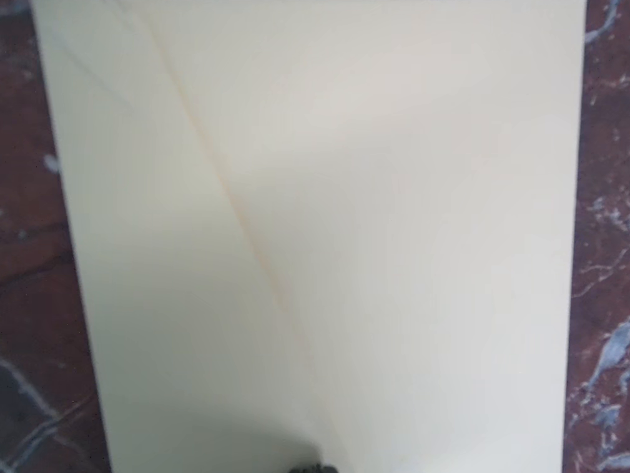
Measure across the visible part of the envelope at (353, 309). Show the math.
Actual size ≈ 11.1 cm
Opposite edges: (84, 307), (568, 311)
Size in pixels = √((568 - 84)² + (311 - 307)²) = 484 px
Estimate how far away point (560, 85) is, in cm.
9.5
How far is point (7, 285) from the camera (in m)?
0.079
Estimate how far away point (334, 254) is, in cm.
9.0
